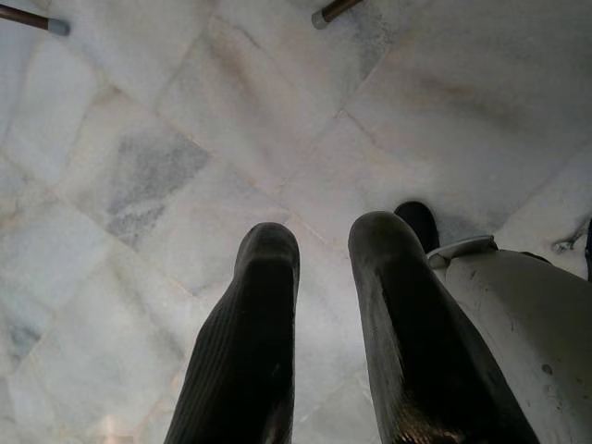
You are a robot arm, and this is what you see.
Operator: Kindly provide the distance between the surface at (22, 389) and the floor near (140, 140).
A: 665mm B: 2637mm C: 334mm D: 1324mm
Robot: A: 665mm
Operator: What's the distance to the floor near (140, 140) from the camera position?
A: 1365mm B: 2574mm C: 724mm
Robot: C: 724mm
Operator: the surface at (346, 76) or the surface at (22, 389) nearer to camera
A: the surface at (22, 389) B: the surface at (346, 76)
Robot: B: the surface at (346, 76)
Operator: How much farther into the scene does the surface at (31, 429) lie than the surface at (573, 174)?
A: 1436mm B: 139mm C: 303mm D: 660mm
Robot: C: 303mm
